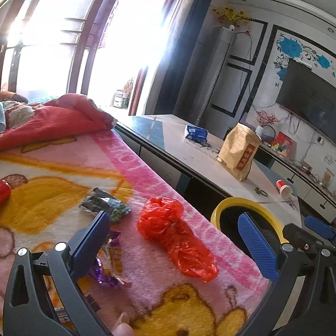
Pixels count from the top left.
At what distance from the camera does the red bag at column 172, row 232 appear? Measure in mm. approx. 198 mm
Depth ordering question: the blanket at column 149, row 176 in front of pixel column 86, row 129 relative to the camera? yes
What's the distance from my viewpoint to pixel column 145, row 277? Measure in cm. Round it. approx. 17 cm
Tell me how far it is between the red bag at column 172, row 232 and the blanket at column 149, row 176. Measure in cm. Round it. approx. 17 cm
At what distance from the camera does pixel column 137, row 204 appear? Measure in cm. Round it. approx. 27 cm
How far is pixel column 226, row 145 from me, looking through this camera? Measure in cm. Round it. approx. 80 cm
